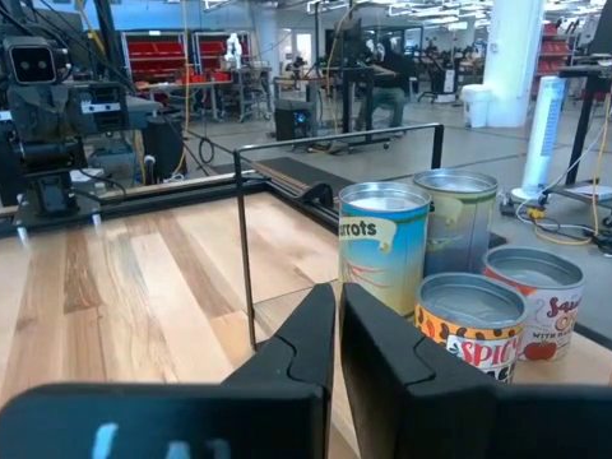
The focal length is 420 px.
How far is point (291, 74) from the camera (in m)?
4.96
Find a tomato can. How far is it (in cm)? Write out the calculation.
Pixel: (545, 276)
Edges: (534, 249), (534, 360)
Apparent size = 360 - 249 = 111 px
Physical size ~ 7.6 cm
Depth = focal length * physical size / apparent size = 420 * 7.6 / 111 = 28.8 cm
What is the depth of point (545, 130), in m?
3.11
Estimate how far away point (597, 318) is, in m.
1.82
